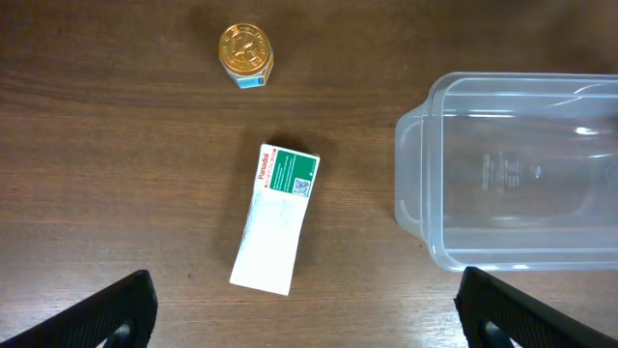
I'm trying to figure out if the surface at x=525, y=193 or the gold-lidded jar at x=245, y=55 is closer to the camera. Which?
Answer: the gold-lidded jar at x=245, y=55
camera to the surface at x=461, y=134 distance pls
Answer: 309 millimeters
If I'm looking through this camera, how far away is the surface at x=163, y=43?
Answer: 287 millimeters
